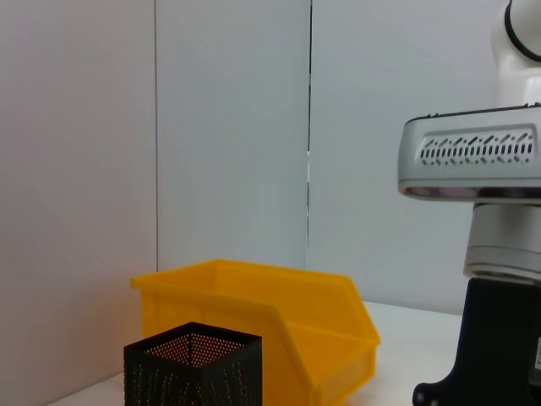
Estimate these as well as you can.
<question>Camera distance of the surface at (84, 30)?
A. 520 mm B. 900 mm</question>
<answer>A</answer>
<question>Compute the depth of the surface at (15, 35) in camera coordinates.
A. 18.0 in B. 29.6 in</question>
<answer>A</answer>
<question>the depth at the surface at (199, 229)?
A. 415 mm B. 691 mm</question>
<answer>B</answer>
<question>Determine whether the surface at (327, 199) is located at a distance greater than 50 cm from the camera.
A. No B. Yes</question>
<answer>B</answer>
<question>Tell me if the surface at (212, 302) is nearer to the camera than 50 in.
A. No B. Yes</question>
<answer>B</answer>
